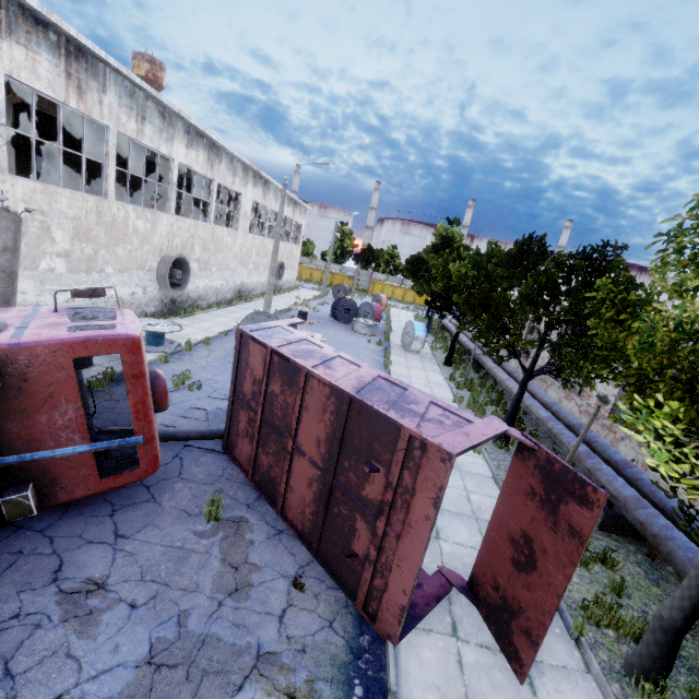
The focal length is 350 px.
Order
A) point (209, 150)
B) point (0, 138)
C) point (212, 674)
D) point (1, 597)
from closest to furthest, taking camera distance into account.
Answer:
point (212, 674), point (1, 597), point (0, 138), point (209, 150)

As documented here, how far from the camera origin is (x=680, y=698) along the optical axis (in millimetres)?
5059

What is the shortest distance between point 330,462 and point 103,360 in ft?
34.8

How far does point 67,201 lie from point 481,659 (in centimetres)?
1684

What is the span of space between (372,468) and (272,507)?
3141 mm

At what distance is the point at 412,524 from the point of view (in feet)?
14.8

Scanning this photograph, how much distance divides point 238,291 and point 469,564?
25.9m

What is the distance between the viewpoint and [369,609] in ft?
17.0

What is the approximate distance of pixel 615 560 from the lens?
23.7 feet

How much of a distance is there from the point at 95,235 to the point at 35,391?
37.2ft

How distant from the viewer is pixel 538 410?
1277 centimetres

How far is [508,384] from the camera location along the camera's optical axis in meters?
15.8

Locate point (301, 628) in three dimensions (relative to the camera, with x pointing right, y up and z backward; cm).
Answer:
(-67, -393, -492)

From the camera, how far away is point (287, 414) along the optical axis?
654 centimetres

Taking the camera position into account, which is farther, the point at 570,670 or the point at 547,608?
the point at 570,670

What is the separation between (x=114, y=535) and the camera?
572 cm

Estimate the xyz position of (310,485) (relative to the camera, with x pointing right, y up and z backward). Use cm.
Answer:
(-68, -237, -610)

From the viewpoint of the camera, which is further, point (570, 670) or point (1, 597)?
point (570, 670)

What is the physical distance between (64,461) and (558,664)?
8.18 meters

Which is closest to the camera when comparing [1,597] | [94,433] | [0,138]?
[1,597]

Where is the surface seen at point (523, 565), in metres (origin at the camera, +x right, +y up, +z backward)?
(2.45, -3.03, -4.91)

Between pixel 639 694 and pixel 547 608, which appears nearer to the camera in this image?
pixel 547 608

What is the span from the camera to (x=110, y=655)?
13.7 feet
